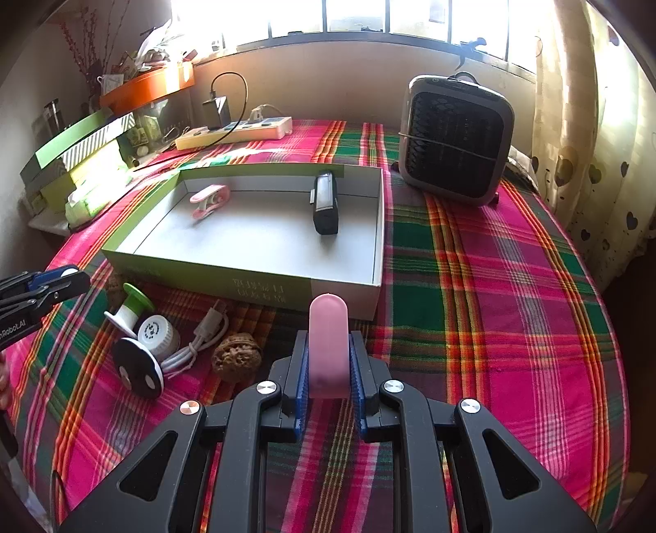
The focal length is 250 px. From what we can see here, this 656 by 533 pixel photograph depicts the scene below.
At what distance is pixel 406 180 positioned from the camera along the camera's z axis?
26.1 cm

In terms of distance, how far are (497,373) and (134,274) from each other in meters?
0.291

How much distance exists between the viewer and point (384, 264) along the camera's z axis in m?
0.190

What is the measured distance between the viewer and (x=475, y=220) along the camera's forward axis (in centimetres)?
22.8

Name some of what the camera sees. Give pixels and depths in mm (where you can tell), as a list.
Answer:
- black disc (137, 374): 114 mm
- grey heater (455, 137): 195 mm
- white cable (203, 334)
- green-topped spool (132, 310): 141 mm
- pink rounded case (328, 345): 106 mm
- pink clip (208, 200): 237 mm

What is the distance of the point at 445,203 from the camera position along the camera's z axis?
0.245 m

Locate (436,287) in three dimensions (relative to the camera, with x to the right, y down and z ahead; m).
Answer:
(0.081, 0.009, 0.173)

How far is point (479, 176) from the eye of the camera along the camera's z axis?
20.5cm

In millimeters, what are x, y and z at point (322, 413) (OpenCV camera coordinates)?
(-2, 74, 121)

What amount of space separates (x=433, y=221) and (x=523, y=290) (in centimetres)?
10.8

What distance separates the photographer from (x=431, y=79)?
173 mm

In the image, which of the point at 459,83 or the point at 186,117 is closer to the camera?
the point at 459,83

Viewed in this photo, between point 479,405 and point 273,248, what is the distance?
180mm

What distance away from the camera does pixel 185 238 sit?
21.9 centimetres

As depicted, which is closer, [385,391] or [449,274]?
[385,391]

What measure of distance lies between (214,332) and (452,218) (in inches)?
9.21

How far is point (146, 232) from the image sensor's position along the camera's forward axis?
22.1cm

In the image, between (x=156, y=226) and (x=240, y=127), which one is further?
(x=240, y=127)
